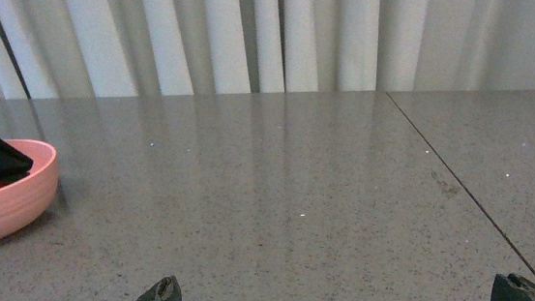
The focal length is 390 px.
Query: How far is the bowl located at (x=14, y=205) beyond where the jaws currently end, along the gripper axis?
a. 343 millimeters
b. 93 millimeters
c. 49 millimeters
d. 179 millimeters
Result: d
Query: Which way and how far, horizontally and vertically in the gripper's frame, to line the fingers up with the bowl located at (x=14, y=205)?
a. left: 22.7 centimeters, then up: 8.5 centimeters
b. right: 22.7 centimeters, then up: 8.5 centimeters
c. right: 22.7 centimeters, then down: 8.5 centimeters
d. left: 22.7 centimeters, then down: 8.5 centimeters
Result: d
